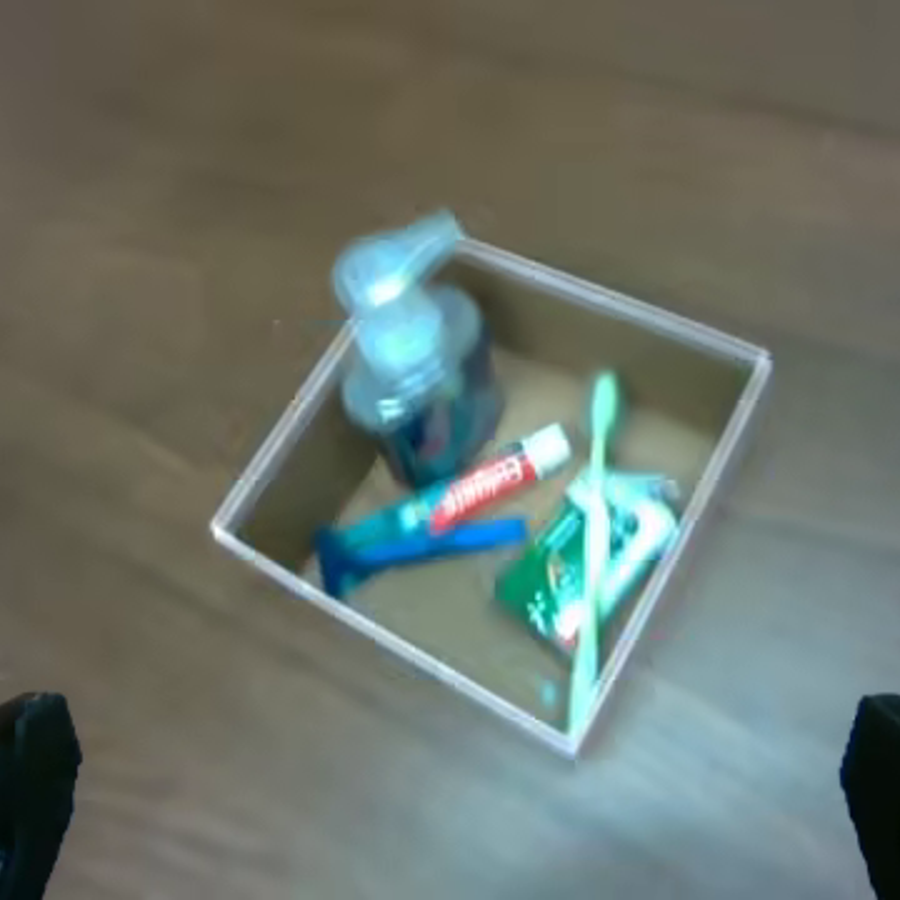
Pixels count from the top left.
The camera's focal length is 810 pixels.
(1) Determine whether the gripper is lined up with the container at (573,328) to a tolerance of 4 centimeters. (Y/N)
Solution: N
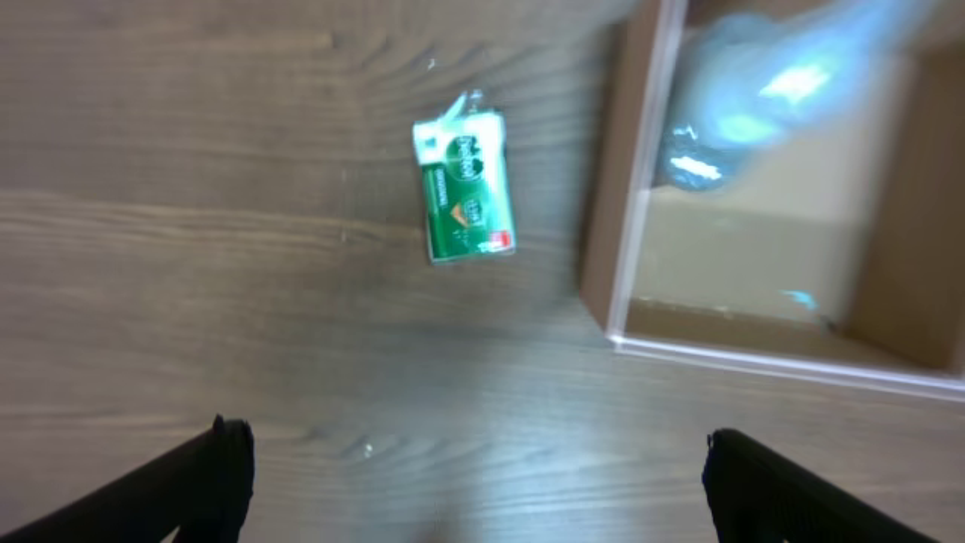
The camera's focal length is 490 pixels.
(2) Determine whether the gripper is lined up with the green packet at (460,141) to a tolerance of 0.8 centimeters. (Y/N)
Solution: N
